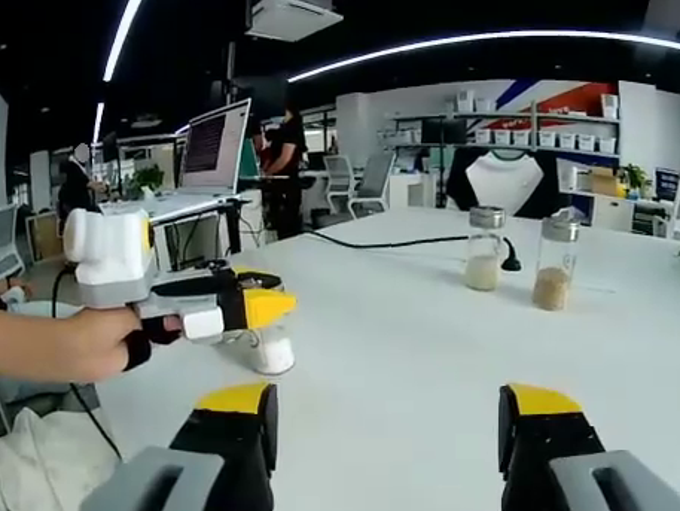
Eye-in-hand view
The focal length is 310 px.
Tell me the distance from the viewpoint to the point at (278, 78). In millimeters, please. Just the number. 1817
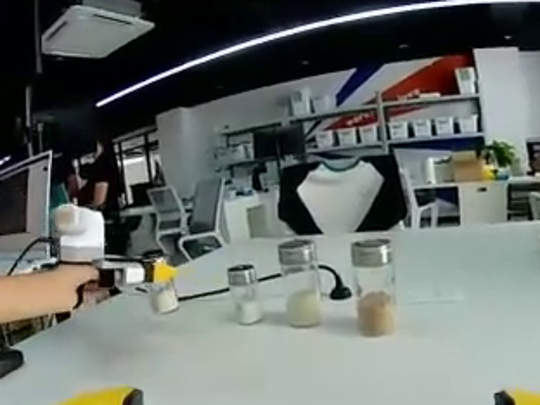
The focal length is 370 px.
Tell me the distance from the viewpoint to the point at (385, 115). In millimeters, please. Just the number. 4874
